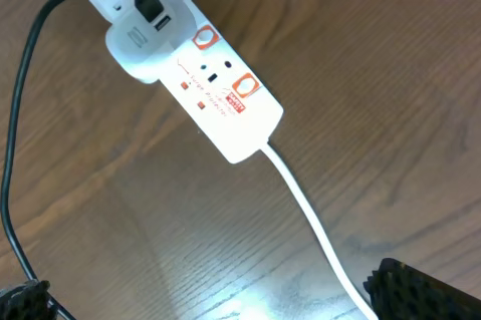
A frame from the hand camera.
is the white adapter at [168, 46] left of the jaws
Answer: Yes.
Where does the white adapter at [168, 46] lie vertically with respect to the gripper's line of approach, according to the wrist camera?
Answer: Up by 6.0 cm.
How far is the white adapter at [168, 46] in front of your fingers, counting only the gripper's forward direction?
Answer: Approximately 19.7 cm.
